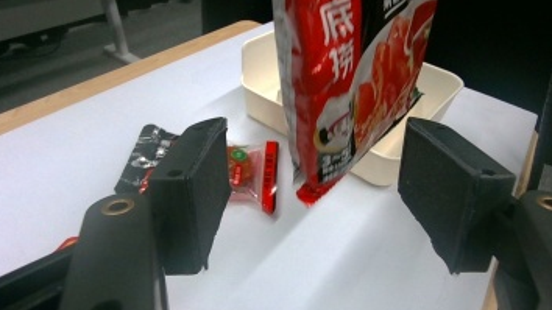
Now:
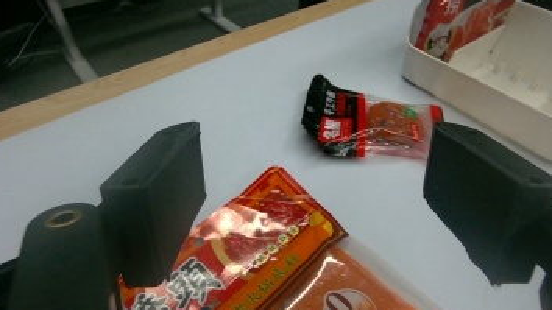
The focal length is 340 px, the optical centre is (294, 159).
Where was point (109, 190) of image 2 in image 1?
on the gripper
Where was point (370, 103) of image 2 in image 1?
hidden
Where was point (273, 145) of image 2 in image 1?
hidden
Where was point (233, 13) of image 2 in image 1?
[141, 48]
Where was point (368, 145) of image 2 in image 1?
hidden
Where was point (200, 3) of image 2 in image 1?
[105, 41]
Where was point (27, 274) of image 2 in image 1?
on the gripper
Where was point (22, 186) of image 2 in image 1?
out of view
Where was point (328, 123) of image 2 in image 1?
hidden
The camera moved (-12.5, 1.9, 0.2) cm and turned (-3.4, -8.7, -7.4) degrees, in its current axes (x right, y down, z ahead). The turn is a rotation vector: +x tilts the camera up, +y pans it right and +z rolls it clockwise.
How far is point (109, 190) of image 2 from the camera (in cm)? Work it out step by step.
Same point in image 1: it moves with the camera, so can't triangulate
Depth by eye ≈ 7.0 cm
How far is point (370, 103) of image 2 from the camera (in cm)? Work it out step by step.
Same point in image 1: hidden, so can't triangulate
Depth by eye ≈ 37.9 cm
